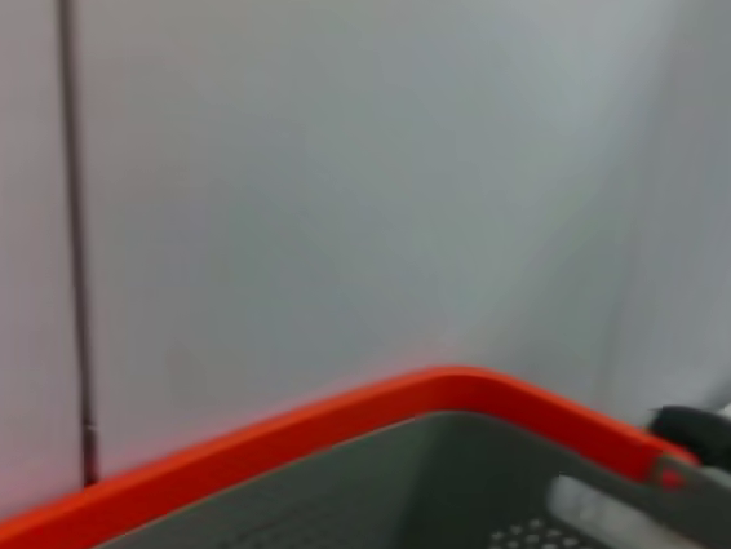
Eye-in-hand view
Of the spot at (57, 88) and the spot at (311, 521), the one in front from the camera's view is the spot at (57, 88).
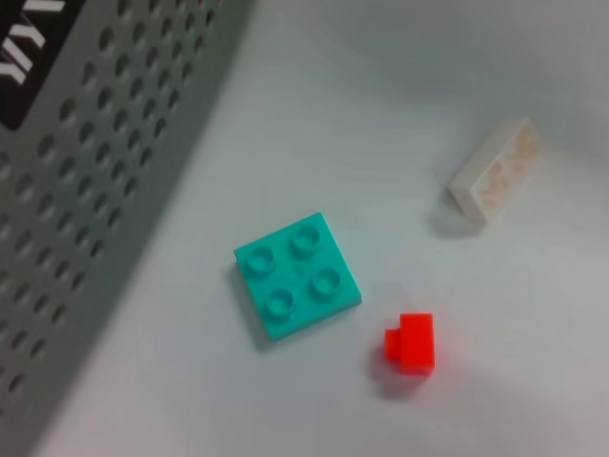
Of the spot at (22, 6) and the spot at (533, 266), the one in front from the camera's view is the spot at (22, 6).
